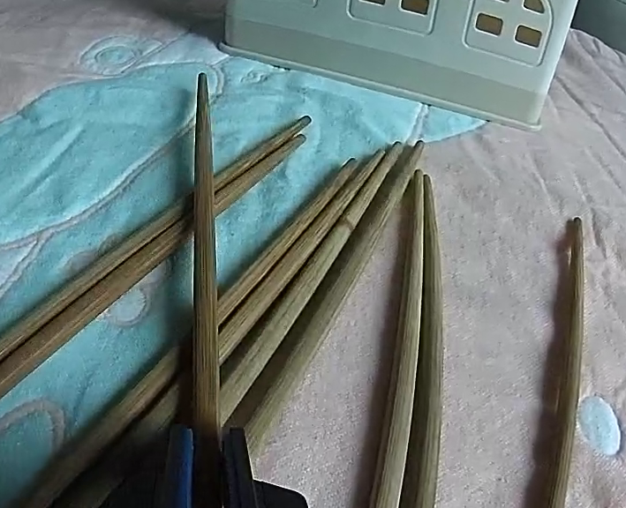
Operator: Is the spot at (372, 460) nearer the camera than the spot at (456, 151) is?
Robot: Yes
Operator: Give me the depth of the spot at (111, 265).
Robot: The depth of the spot at (111, 265) is 170 mm.
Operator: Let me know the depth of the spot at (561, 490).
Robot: The z-distance from the camera to the spot at (561, 490) is 134 mm.
